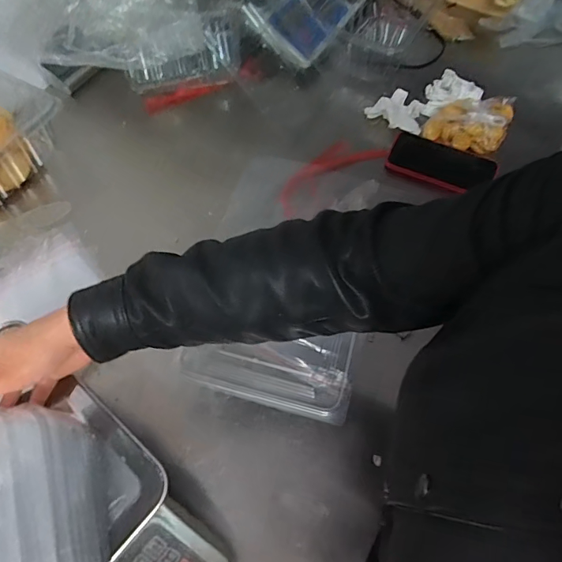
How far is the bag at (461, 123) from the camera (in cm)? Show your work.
Edges: (422, 127), (508, 127)
True size ≈ 13.9 cm
Size in the image = 508 - 422 = 86 px
Focal length ≈ 450 px
Distance from the camera = focal length · true size / size in the image = 450 · 13.9 / 86 = 72.7 cm
